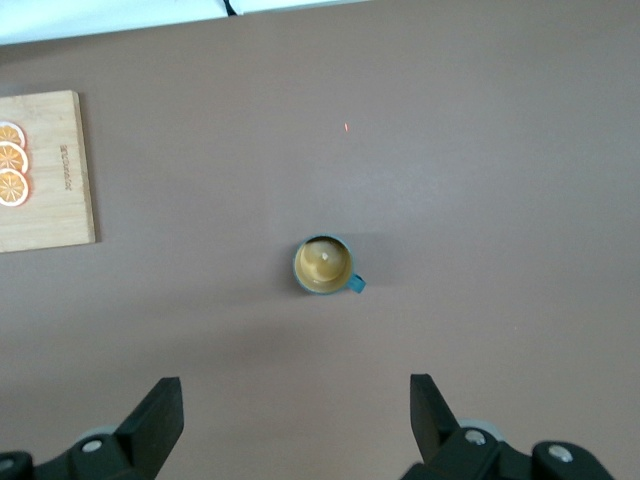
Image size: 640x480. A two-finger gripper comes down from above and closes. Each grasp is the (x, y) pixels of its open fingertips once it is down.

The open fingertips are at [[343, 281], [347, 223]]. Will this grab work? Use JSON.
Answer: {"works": false, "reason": "finger_hits_object"}

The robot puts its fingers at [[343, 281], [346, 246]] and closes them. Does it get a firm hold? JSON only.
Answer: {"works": false, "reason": "too_narrow"}

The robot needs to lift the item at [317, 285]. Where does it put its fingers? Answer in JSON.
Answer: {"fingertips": [[333, 230], [348, 287]]}

